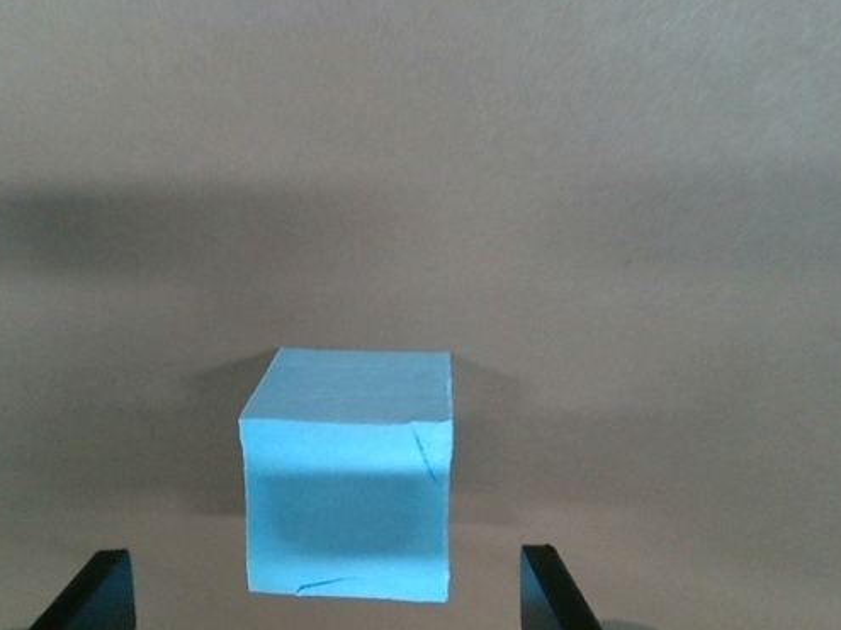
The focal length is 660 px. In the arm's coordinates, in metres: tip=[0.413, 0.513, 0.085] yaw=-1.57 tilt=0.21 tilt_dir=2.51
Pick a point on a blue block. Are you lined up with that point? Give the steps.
Blue block: pixel (345, 432)
Going straight down, the gripper lands at: (341, 510)
Error right in the image ~ 0.002 m
Error up in the image ~ 0.024 m
Image right, in the arm's axes = (cos(yaw), sin(yaw)) = (cos(-1.57), sin(-1.57)) = (0.001, -1.000)
Image up, in the arm's axes = (-sin(yaw), cos(yaw)) = (1.000, 0.001)
Move = error right * image right + error up * image up = 0.002 * (0.001, -1.000) + 0.024 * (1.000, 0.001) = (0.024, -0.002) m
Goal = tip + move = (0.413, 0.513) + (0.024, -0.002) = (0.437, 0.511) m
Distance to move = sqrt(0.024**2 + (-0.002)**2) = 0.024 m
Lined up (within 0.02 m)? 0.024 >= 0.02, so no
